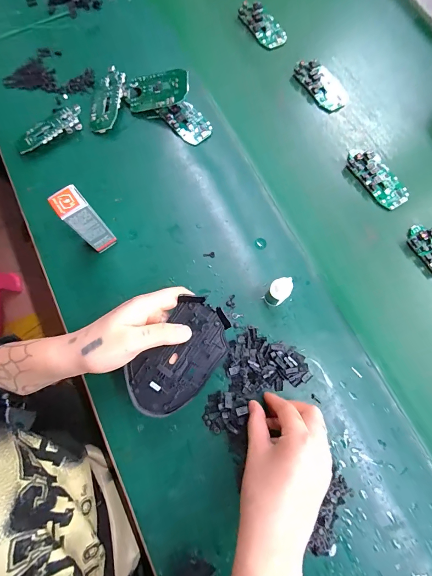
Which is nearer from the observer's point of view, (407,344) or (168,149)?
(407,344)

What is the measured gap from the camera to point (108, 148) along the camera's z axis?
16.87 inches

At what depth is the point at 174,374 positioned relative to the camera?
0.290 m

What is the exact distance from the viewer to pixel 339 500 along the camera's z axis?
1.017 feet

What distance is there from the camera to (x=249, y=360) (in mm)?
342

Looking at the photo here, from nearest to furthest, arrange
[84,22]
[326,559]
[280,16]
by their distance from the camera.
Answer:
1. [326,559]
2. [84,22]
3. [280,16]

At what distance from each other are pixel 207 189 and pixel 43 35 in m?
0.380

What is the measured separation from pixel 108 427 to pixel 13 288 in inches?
37.12

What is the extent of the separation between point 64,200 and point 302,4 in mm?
737

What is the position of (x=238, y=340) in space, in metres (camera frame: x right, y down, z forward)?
(0.026, 0.060, 0.350)

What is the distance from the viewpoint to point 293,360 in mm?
341

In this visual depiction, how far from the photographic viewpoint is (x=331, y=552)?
29.9cm

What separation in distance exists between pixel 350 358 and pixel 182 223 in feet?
0.848

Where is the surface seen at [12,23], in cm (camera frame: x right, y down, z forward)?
(-32.4, -42.1, 48.7)

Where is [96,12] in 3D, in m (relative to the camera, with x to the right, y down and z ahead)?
(-0.191, -0.440, 0.489)

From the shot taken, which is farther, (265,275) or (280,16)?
(280,16)

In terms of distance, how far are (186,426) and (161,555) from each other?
0.392 ft

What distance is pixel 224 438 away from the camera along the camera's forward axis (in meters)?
0.325

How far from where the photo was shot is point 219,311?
0.295 meters

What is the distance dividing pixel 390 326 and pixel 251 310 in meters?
0.170

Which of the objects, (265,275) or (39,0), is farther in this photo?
(39,0)

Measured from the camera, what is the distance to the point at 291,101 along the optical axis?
1.523ft

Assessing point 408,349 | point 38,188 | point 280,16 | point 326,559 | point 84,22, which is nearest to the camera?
point 326,559
